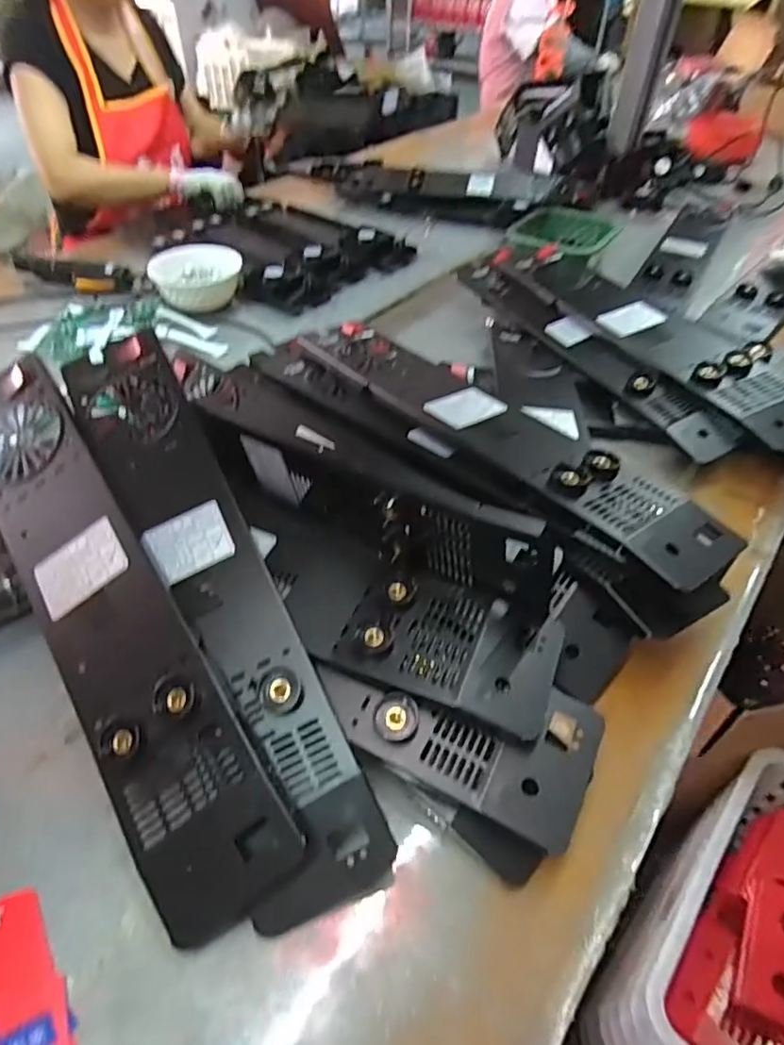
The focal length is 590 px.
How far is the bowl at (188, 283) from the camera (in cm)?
97.9
